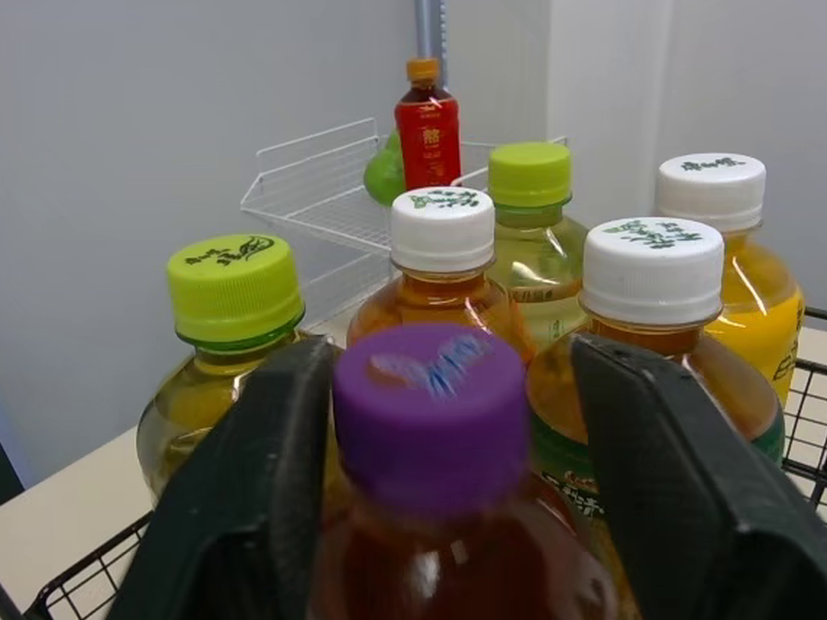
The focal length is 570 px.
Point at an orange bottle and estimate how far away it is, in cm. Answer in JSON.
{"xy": [426, 112], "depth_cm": 41.4}
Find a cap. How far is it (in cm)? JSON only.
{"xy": [433, 413], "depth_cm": 7.5}
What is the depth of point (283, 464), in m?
0.064
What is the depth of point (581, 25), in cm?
78.1
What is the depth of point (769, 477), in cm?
6.0
